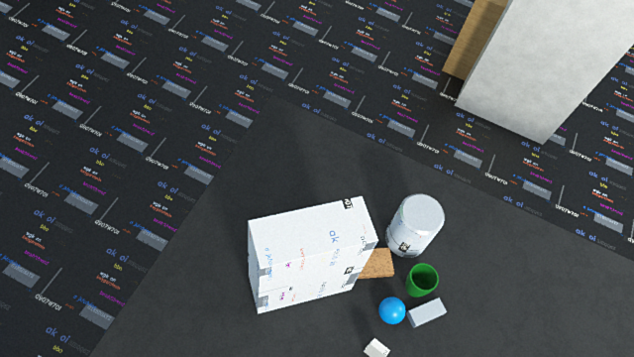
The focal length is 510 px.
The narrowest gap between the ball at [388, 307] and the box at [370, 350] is 1.7 inches.
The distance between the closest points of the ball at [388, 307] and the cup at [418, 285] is 1.0 inches.
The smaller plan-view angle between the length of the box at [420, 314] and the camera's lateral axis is 24°.
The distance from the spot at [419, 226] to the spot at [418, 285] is 4.9 inches.
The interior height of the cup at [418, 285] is 2.1 inches.
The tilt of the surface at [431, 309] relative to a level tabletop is 0°.
